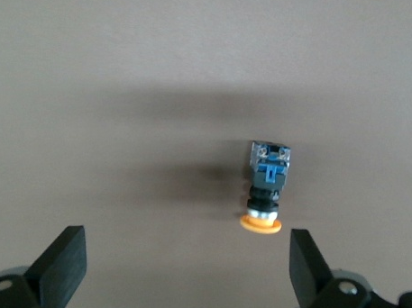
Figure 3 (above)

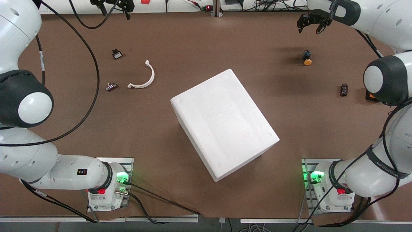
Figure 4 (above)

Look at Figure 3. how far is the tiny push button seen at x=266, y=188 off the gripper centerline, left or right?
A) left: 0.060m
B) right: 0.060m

B)

